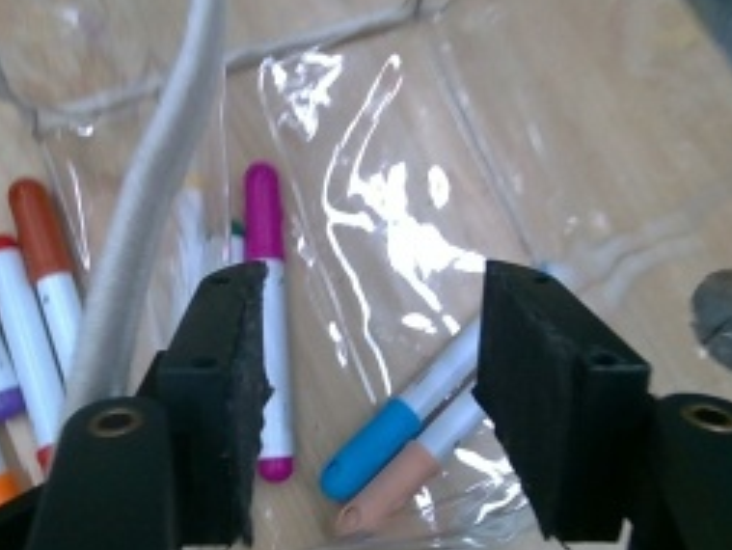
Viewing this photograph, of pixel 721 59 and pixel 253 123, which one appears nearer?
pixel 253 123

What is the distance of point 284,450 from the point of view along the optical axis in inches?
9.60

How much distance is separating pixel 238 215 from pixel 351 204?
53mm

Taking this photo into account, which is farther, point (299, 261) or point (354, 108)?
point (354, 108)

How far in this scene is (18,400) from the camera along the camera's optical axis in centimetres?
23.3

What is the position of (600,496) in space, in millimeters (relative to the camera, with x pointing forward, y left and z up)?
(78, -28, -26)

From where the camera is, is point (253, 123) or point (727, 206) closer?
point (253, 123)

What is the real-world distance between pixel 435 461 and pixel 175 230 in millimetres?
148

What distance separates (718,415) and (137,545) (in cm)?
6.2

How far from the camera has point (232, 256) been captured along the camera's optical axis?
0.872 ft

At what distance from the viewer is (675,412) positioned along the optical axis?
0.072 m

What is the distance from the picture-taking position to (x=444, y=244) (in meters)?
0.297

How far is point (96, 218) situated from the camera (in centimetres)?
26.7

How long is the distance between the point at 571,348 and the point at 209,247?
217 millimetres

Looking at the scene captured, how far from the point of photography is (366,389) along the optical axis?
0.272 metres

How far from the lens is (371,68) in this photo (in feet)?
1.036

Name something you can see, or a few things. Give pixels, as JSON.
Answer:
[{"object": "magenta-capped marker", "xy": [267, 311]}]

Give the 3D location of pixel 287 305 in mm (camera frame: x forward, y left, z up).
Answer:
(275, 35, -13)
